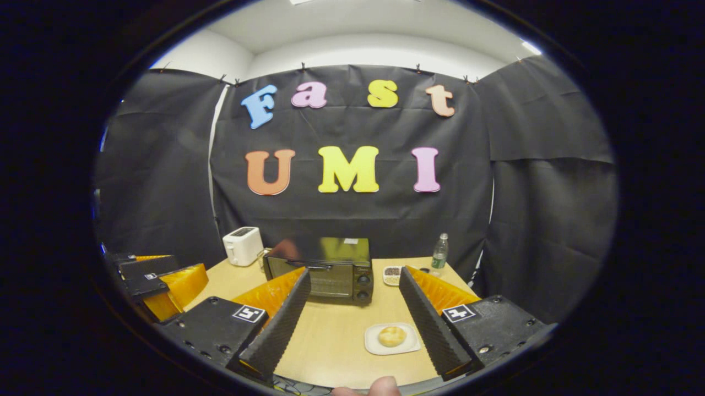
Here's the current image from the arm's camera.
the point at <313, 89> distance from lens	35.6 inches
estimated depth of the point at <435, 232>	38.5 inches
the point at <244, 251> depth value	26.4 inches
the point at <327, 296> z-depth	19.8 inches
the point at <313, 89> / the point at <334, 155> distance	21.9 inches
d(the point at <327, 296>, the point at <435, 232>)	30.2 inches
